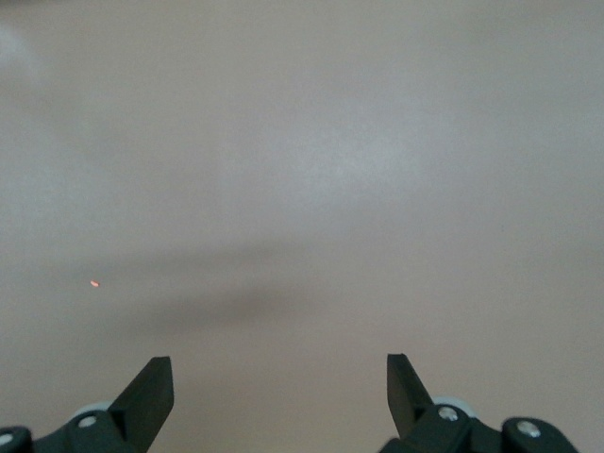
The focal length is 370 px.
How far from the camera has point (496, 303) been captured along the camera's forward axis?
0.635 meters

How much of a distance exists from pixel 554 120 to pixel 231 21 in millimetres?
556

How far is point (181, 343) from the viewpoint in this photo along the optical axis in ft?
2.084

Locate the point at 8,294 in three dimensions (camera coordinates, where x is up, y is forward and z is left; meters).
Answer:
(-0.115, 0.621, 0.508)

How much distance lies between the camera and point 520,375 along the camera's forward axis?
0.649 m

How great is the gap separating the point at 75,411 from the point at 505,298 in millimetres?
787

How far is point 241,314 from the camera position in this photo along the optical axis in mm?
631

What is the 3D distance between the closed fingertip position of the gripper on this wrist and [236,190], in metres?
0.473

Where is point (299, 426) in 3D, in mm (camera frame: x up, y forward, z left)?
(-357, 653, 9)

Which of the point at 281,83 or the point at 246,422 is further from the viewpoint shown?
the point at 246,422

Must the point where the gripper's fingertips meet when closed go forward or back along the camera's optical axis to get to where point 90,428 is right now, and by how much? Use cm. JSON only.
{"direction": "back", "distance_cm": 6.4}

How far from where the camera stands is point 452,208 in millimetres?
617

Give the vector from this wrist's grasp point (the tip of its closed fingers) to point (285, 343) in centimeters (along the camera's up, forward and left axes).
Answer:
(-14.3, 47.4, 2.2)

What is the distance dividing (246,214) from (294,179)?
3.92 inches

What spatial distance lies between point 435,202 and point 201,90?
1.410 ft

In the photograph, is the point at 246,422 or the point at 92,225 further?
the point at 246,422

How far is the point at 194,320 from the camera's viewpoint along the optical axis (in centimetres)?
63.1

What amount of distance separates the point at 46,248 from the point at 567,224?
35.11 inches

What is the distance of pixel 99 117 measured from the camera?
0.594 m

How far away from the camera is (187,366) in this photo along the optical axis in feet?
2.098

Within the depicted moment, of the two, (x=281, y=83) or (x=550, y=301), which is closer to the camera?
(x=281, y=83)

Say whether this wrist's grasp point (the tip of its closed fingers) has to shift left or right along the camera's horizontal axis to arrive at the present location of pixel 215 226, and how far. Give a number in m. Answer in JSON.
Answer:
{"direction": "left", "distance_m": 0.139}

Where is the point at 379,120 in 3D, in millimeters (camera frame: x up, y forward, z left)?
(177, 601, -124)

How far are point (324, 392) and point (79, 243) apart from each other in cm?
49.5

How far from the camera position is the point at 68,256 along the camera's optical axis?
0.617m
